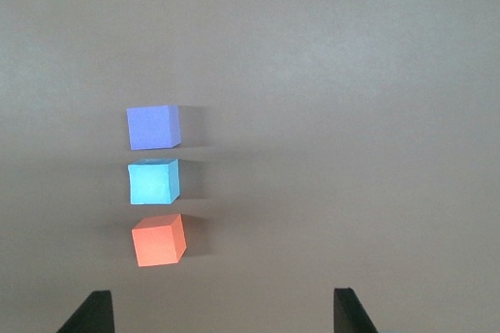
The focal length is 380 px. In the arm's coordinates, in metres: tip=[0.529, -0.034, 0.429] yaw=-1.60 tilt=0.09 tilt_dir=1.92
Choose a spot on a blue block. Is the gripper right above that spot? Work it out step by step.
Blue block: pixel (152, 124)
Where the gripper would land: (262, 155)
Gap right in the image ≈ -0.153 m
Gap up in the image ≈ 0.056 m
Image right, in the arm's axes = (cos(yaw), sin(yaw)) = (cos(-1.60), sin(-1.60)) = (-0.029, -1.000)
Image up, in the arm's axes = (-sin(yaw), cos(yaw)) = (1.000, -0.029)
Move = gap right × image right + gap up × image up = -0.153 × (-0.029, -1.000) + 0.056 × (1.000, -0.029) = (0.060, 0.151) m
Target = tip + move = (0.529, -0.034) + (0.060, 0.151) = (0.589, 0.117) m
Length of the move = √(0.060² + 0.151²) = 0.162 m
Lined up (within 0.02 m)? 0.162 ≥ 0.02, so no
